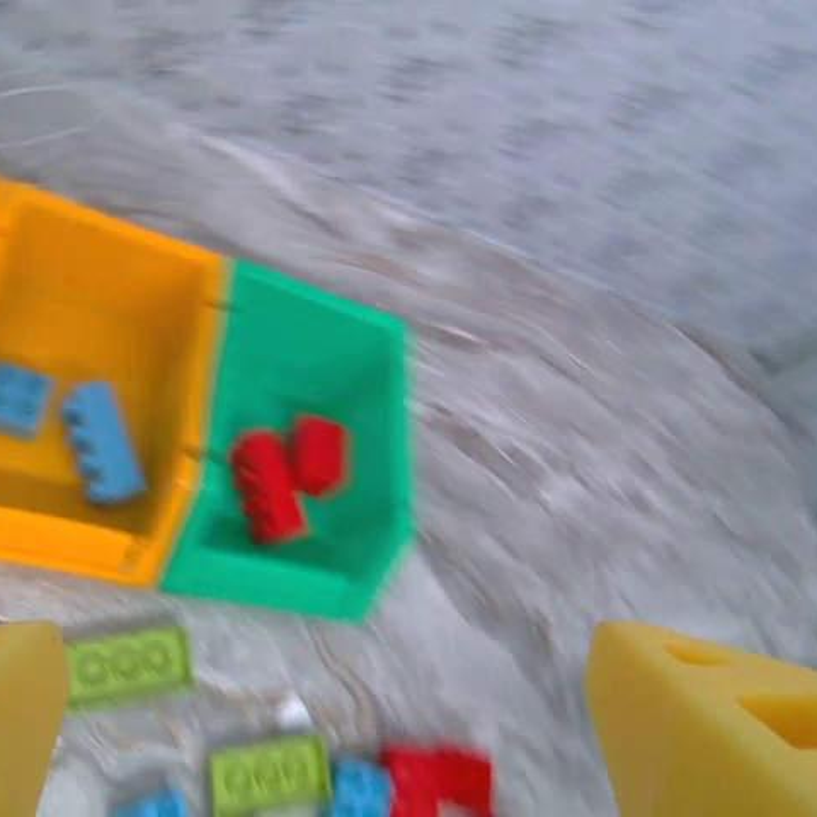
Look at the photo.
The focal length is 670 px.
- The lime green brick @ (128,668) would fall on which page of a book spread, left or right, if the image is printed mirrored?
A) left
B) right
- B)
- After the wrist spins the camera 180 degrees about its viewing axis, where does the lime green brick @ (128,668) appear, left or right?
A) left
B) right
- B)
